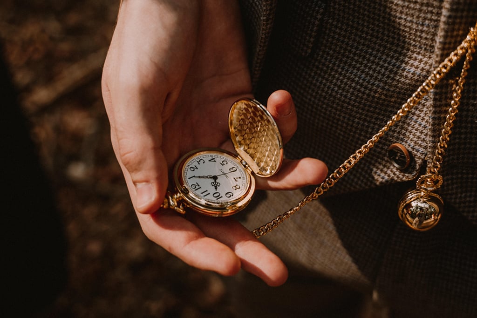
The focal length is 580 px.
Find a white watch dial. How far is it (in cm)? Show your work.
Location: (215, 177)
Edges: (182, 168), (248, 186)
Size in pixels = √((248 - 182)² + (186 - 168)²) = 68 px
Real size ≈ 3.8 cm
Depth = focal length · real size / size in pixels = 580 · 3.8 / 68 = 32.4 cm
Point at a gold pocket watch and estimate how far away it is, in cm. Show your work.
Location: (227, 167)
Edges: (180, 213), (274, 120)
Size in pixels = √((274 - 180)² + (213 - 120)²) = 132 px
Real size ≈ 7.4 cm
Depth = focal length · real size / size in pixels = 580 · 7.4 / 132 = 32.5 cm
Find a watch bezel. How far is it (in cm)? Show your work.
Location: (207, 204)
Edges: (173, 171), (249, 202)
Size in pixels = √((249 - 173)² + (202 - 171)²) = 82 px
Real size ≈ 4.4 cm
Depth = focal length · real size / size in pixels = 580 · 4.4 / 82 = 31.1 cm
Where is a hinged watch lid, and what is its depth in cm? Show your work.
Location: (256, 137)
Edges: (240, 100), (272, 174)
Size in pixels = √((272 - 240)² + (174 - 100)²) = 81 px
Real size ≈ 4.6 cm
Depth = focal length · real size / size in pixels = 580 · 4.6 / 81 = 32.9 cm
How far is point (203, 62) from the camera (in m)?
0.335
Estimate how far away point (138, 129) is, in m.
0.280
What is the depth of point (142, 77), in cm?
28.9
